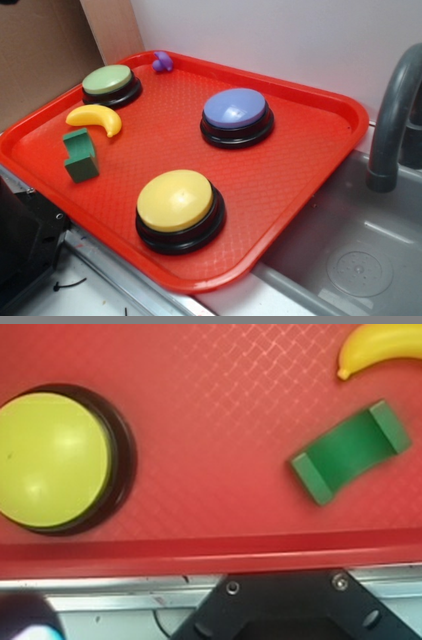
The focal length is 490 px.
depth of the point at (154, 345)
Report lengths in m. Round it. Digits only.
Answer:
0.29
What's the camera's distance to the point at (145, 324)? Report lengths in m. Round it. Digits only.
Answer:
0.29
How far off is the point at (392, 549) from whoever took this picture? Report lengths in m. Round it. Digits only.
Answer:
0.27
How far would I have to move to get from the point at (349, 522) to the point at (337, 451) in a straight line? Report lengths in m. Round it. Digits only.
Answer:
0.05
Find the distance between the point at (256, 478) and the camera. Report lengths in m. Round it. Digits only.
Answer:
0.29
How far is the point at (347, 448) from me, looking through this camera? Report lengths in m. Round it. Digits only.
Answer:
0.26
Tell me how far it is between the point at (145, 324) and the point at (392, 549). Report lengths in m. Round it. Digits only.
Answer:
0.19
